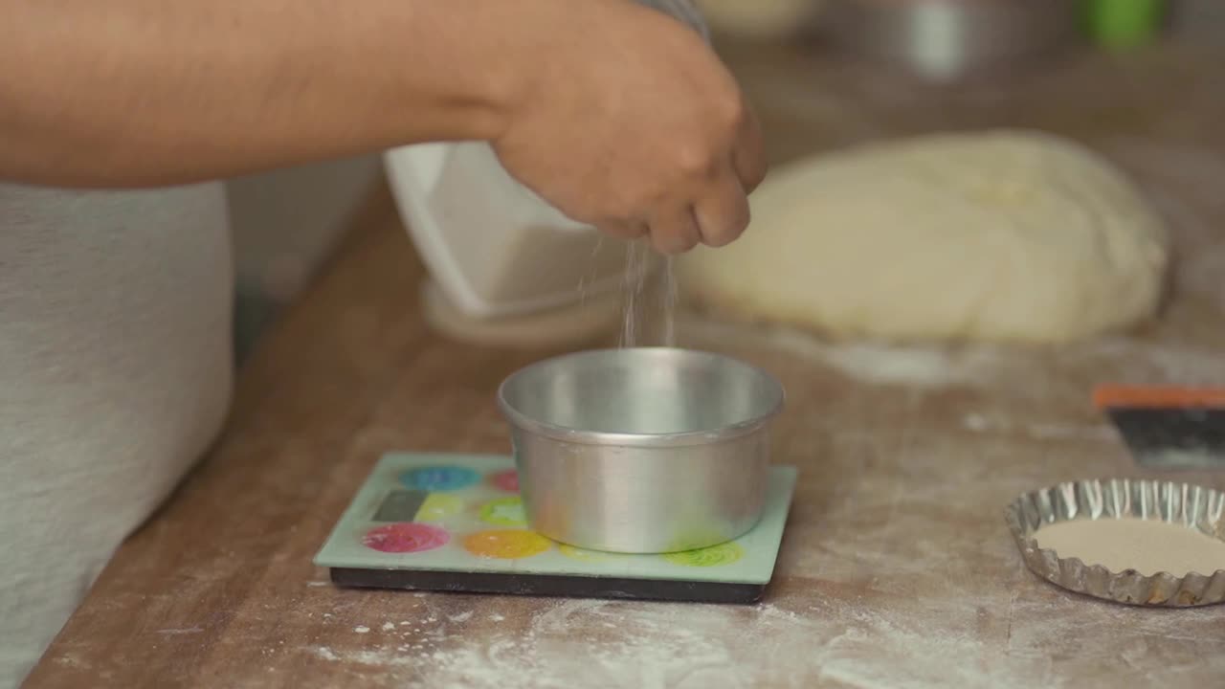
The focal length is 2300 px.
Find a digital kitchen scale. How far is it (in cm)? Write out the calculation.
Pixel: (517, 559)
Opposite edges: (337, 522), (770, 563)
Span in pixels = sqrt((770 - 337)^2 + (563 - 522)^2) = 435 px
Real span ≈ 19.1 cm
Depth = focal length * real span / span in pixels = 2300 * 19.1 / 435 = 101.0 cm
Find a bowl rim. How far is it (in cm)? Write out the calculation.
Pixel: (639, 438)
Opposite edges: (500, 409), (782, 409)
Span in pixels = 782 - 500 = 282 px
Real span ≈ 12.0 cm
Depth = focal length * real span / span in pixels = 2300 * 12.0 / 282 = 97.9 cm
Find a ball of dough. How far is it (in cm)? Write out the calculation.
Pixel: (944, 244)
Opposite edges: (679, 262), (1164, 236)
Span in pixels = sqrt((1164 - 679)^2 + (262 - 236)^2) = 486 px
Real span ≈ 28.7 cm
Depth = focal length * real span / span in pixels = 2300 * 28.7 / 486 = 135.8 cm
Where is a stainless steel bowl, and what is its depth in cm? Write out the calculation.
Pixel: (641, 446)
Opposite edges: (513, 444), (768, 449)
Span in pixels = sqrt((768 - 513)^2 + (449 - 444)^2) = 255 px
Real span ≈ 11.1 cm
Depth = focal length * real span / span in pixels = 2300 * 11.1 / 255 = 100.1 cm
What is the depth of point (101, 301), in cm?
103.8
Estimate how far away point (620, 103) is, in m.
0.91
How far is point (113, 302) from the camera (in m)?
1.04
